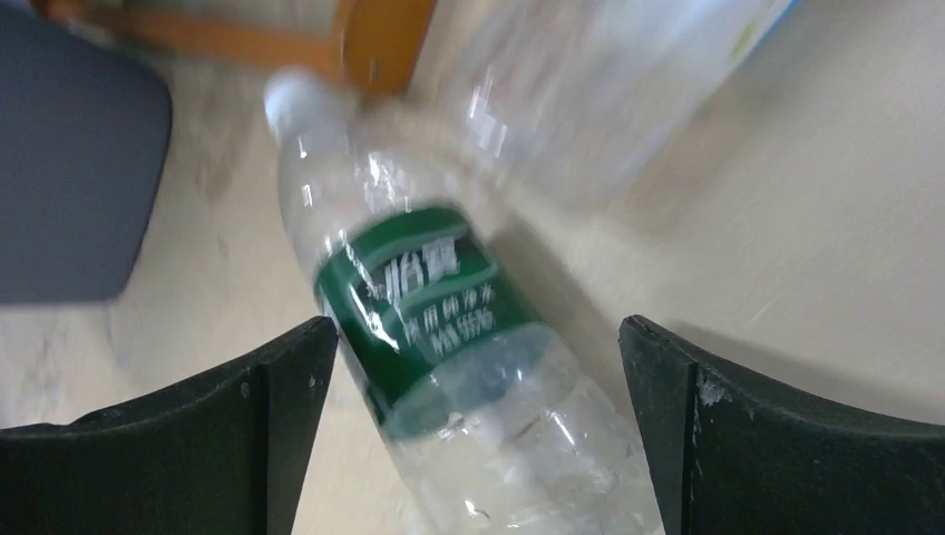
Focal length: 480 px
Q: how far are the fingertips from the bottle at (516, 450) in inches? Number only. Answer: 1.5
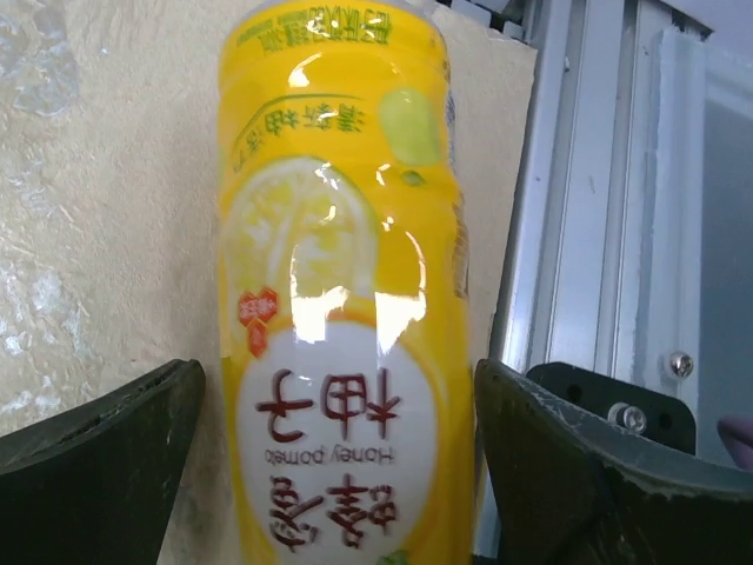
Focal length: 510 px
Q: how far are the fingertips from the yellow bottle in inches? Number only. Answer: 2.1
